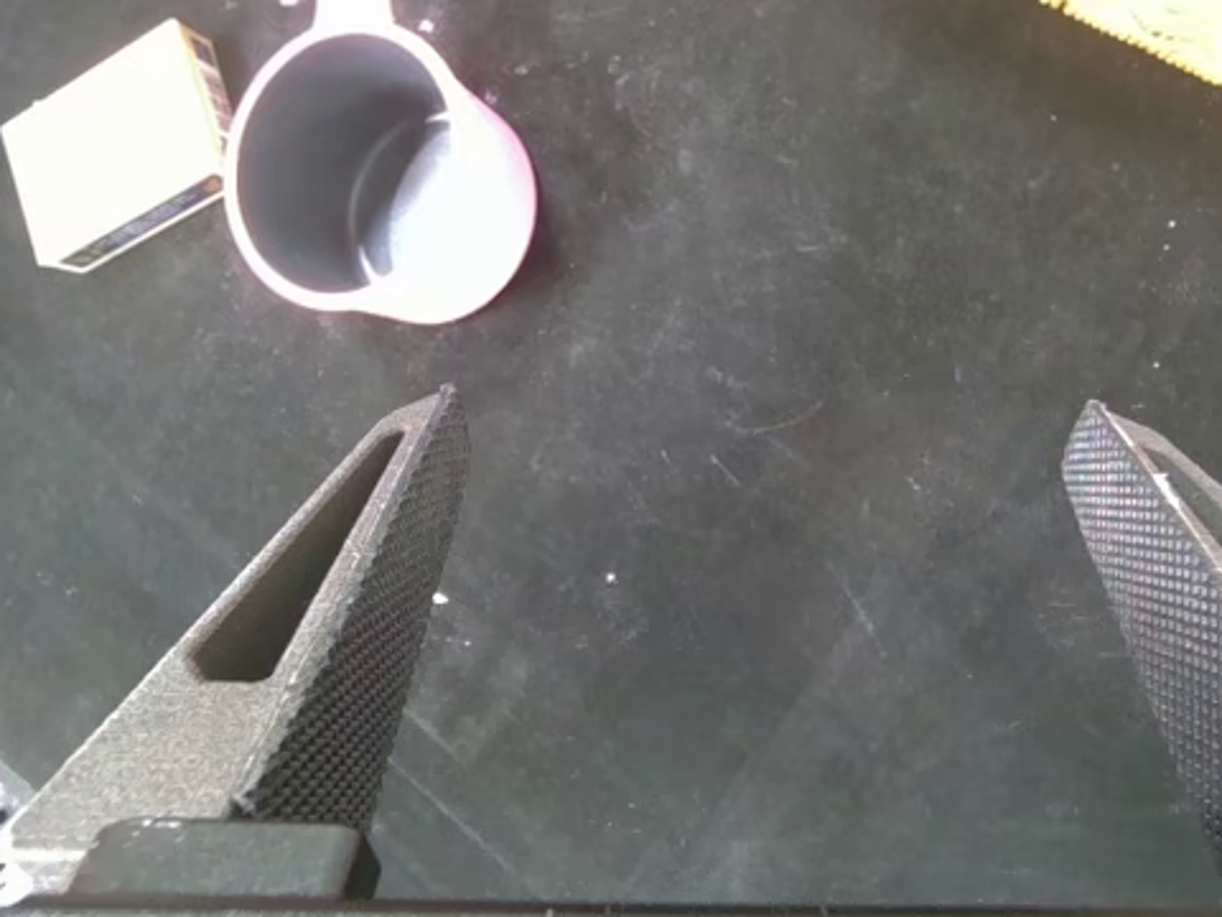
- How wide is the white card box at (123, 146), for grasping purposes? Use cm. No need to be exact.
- ~7 centimetres.
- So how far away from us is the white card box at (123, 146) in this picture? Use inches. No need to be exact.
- ~13 inches.
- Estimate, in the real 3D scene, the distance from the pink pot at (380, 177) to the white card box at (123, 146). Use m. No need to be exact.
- ~0.11 metres.
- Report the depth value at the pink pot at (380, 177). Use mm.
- ~308 millimetres.
